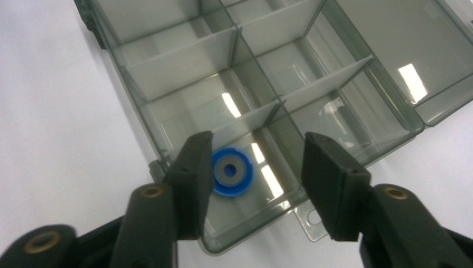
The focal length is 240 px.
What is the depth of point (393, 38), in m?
0.19
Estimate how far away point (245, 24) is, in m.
0.13
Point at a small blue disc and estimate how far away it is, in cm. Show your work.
Location: (232, 162)
Endpoints: (233, 147), (233, 195)
Apparent size = 195 - 147 = 48 px
Real size ~ 2.8 cm
Depth = focal length * real size / apparent size = 240 * 2.8 / 48 = 14.0 cm
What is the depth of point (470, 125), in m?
0.18
